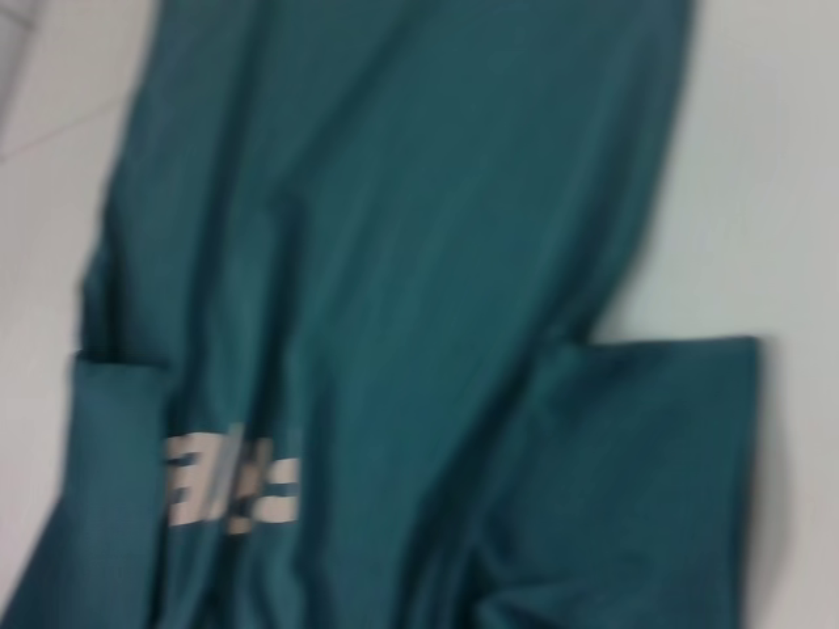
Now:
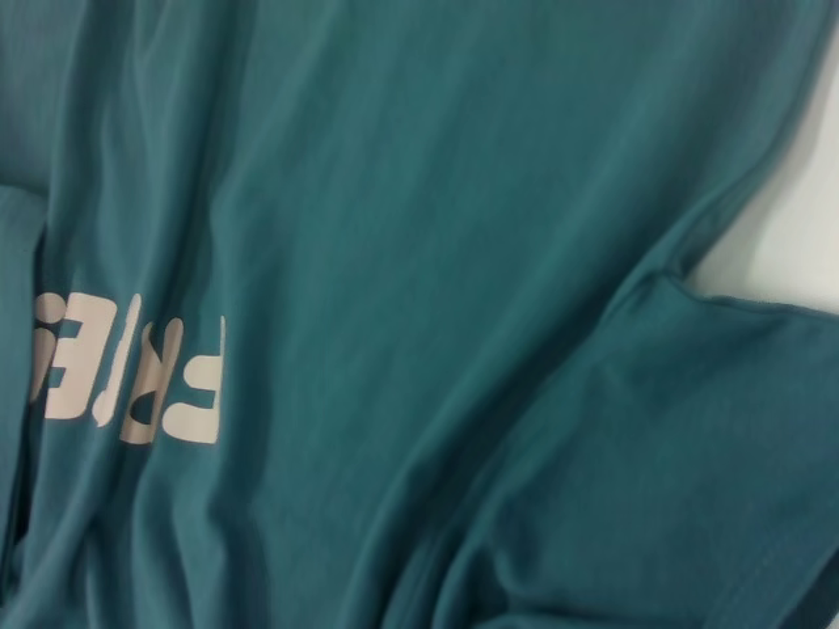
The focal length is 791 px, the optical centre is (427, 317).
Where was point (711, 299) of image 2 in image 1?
[596, 346]
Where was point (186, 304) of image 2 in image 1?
[270, 424]
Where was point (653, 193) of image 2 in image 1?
[557, 288]
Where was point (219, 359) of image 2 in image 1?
[295, 460]
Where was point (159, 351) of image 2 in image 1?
[252, 461]
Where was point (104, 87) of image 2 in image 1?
[210, 288]
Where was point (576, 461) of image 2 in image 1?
[528, 473]
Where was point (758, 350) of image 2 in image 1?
[628, 373]
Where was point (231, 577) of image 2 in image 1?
[308, 613]
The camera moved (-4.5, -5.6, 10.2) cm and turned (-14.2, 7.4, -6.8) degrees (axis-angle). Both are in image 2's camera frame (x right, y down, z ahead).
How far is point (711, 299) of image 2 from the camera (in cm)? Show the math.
Match in image 1: (596, 346)
Lens distortion: small
Without the rotation = (596, 346) rotated by (14.2, -7.4, 6.8) degrees = (501, 163)
Parallax in x = 501 − 711 = -210 px
Pixels from centre = 501 − 427 = 74 px
Depth = (focal length × move right − pixels from centre × move ahead) / parallax = (791 × (-4.5) − 74 × 10.2) / (-210) = (-3559.5 − 754.8) / (-210) = -4314.3 / (-210) = 20.5 cm
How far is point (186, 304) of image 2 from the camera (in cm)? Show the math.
Match in image 1: (270, 424)
Lens distortion: small
Without the rotation = (270, 424) rotated by (14.2, -7.4, 6.8) degrees = (160, 201)
Parallax in y = 201 − 304 = -103 px
Pixels from centre = 201 − 317 = -116 px
Depth = (focal length × move down − pixels from centre × move ahead) / parallax = (791 × (-5.6) − (-116) × 10.2) / (-103) = (-4429.6 − (-1183.2)) / (-103) = -3246.4 / (-103) = 31.5 cm
